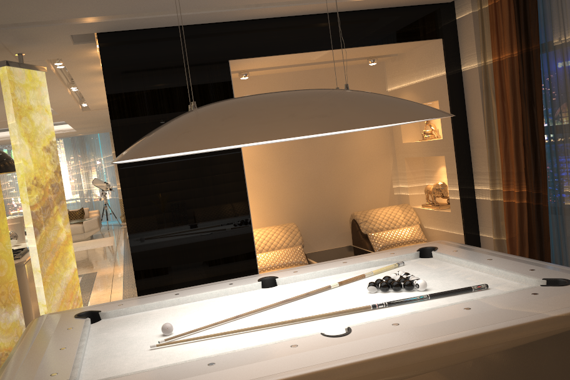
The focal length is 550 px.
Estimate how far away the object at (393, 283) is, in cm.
284.7
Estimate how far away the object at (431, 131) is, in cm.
549.8
